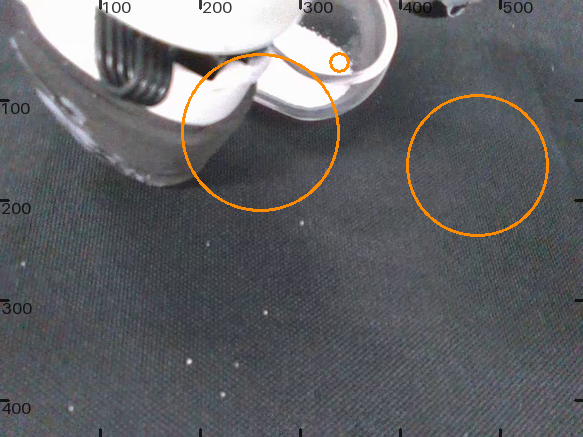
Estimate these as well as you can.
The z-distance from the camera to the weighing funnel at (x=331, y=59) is 14.0 cm.
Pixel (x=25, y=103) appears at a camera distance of 12.3 cm.
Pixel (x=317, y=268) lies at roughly 11.2 cm from the camera.
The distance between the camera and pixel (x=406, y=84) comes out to 14.4 cm.
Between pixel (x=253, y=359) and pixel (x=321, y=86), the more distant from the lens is pixel (x=321, y=86).
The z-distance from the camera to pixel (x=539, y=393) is 10.5 cm.
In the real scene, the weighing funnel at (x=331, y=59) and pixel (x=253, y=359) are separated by 7.8 cm, point to point.
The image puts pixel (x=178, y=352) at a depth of 9.9 cm.
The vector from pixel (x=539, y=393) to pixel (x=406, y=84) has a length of 8.0 cm.
